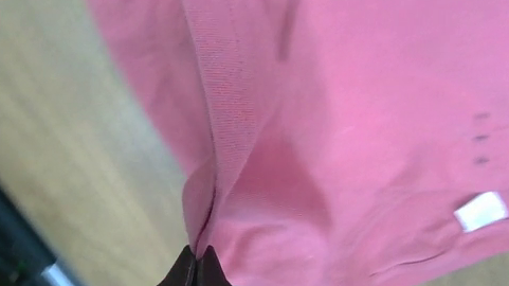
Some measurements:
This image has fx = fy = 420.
Which one is farther, camera-wise: the small white neck tag or the cloth?

Probably the small white neck tag.

